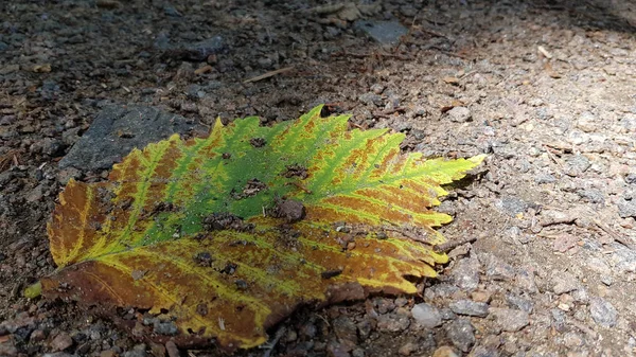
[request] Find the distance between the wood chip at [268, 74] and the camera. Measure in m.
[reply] 0.294 m
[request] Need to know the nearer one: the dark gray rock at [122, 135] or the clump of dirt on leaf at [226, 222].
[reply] the clump of dirt on leaf
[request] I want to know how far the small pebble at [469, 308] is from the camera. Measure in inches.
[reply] 8.0 in
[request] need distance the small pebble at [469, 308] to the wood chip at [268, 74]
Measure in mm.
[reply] 121 mm
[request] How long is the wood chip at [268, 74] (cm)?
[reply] 1.7 cm
